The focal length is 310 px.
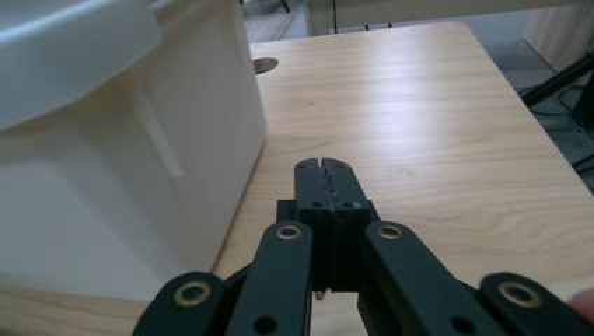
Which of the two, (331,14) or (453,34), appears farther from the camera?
(331,14)

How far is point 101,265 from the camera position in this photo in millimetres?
137

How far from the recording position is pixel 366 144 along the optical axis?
0.746 ft

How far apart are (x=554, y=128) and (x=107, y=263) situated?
1.41 m

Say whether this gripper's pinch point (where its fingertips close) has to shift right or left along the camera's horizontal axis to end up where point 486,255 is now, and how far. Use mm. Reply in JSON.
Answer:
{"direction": "right", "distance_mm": 84}

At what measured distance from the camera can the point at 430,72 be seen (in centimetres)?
29.4

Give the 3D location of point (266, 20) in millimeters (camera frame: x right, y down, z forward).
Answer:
(-237, -1187, 2442)

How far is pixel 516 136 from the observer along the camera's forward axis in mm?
207

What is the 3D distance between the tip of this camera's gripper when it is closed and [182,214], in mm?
70

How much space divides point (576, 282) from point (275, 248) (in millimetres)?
146

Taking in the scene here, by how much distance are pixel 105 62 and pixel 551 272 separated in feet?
0.63

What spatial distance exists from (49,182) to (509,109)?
0.28 m

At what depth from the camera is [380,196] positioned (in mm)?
187

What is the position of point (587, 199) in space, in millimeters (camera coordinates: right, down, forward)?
(155, 17, 161)

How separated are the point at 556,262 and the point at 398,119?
139 millimetres

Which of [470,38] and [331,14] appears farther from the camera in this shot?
[331,14]

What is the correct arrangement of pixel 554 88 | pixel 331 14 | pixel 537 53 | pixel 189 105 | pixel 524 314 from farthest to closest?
pixel 537 53, pixel 331 14, pixel 554 88, pixel 189 105, pixel 524 314

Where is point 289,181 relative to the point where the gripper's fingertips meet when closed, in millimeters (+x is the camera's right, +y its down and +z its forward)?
(-14, 3, 100)

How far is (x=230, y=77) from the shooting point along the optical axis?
0.607ft

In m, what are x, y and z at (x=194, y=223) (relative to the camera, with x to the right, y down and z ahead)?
(-0.051, 0.028, 0.150)

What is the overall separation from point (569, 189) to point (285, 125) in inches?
7.70

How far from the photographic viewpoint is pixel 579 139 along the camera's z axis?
3.367ft

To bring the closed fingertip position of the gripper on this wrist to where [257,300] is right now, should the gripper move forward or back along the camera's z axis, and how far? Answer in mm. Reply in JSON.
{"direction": "back", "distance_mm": 60}

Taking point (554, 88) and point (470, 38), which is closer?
point (470, 38)

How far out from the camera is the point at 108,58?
0.280 feet

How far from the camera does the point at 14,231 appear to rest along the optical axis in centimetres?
12.9

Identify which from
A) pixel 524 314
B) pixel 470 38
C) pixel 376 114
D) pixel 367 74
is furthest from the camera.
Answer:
pixel 470 38
